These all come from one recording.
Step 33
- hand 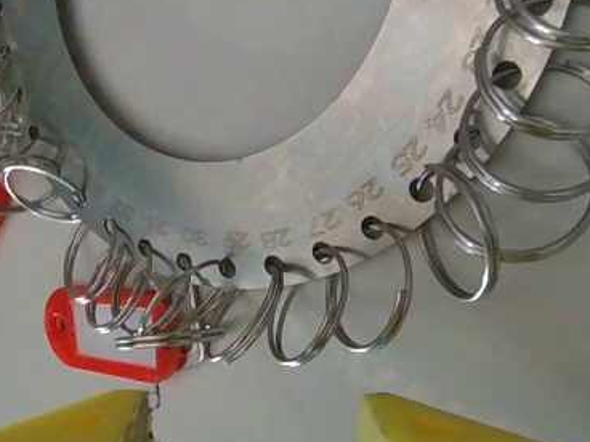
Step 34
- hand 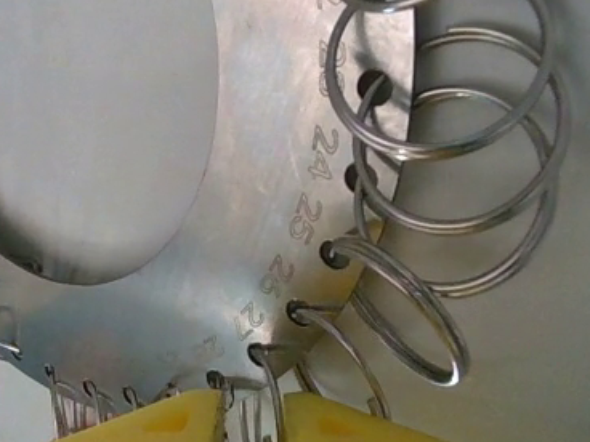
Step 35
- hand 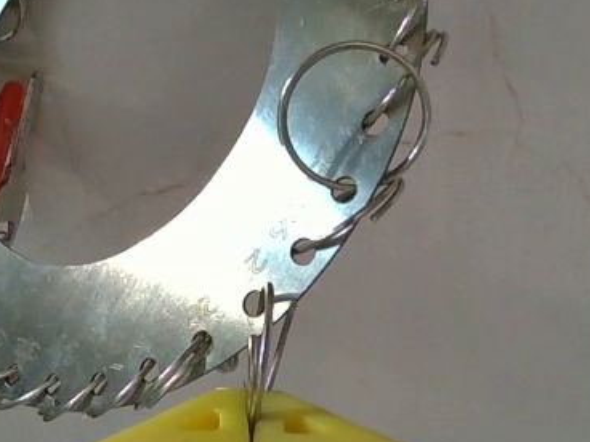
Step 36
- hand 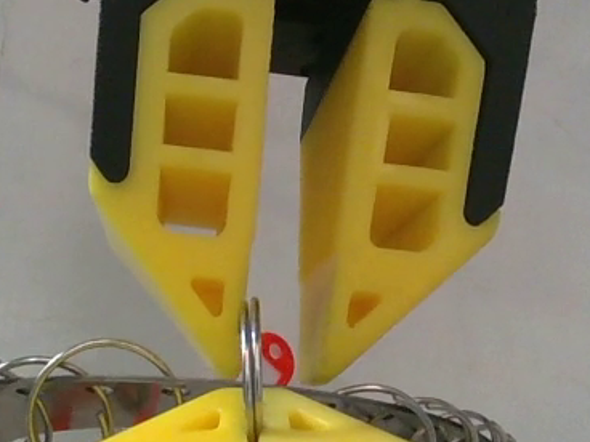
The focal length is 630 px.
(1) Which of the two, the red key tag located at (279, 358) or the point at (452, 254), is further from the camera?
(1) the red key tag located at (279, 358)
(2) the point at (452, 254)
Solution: (1) the red key tag located at (279, 358)
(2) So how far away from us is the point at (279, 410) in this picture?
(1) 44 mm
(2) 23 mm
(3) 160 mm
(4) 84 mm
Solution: (4) 84 mm
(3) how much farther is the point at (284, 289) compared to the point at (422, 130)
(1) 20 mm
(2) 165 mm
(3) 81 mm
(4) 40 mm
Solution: (2) 165 mm
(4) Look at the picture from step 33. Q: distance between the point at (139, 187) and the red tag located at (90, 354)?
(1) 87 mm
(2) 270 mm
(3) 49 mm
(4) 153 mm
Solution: (3) 49 mm
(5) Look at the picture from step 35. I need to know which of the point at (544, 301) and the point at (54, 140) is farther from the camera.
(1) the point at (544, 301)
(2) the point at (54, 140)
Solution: (1) the point at (544, 301)
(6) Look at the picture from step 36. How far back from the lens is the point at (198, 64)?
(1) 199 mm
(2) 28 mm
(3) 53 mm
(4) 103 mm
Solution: (4) 103 mm
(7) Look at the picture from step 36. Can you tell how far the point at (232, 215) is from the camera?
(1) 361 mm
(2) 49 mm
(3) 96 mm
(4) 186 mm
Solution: (3) 96 mm
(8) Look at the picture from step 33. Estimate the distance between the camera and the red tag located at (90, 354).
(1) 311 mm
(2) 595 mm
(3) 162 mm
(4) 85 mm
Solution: (3) 162 mm
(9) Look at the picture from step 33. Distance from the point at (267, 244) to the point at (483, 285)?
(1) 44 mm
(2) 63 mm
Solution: (1) 44 mm
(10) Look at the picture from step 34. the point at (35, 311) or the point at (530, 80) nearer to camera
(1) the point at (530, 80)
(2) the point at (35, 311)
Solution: (1) the point at (530, 80)
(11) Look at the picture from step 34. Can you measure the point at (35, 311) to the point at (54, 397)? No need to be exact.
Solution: 20 mm.
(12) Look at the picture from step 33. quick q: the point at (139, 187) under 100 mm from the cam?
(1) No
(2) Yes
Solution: (1) No
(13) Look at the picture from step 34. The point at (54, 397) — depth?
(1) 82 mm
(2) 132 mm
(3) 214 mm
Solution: (2) 132 mm
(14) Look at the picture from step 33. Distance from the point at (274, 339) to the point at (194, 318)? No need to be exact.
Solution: 20 mm.
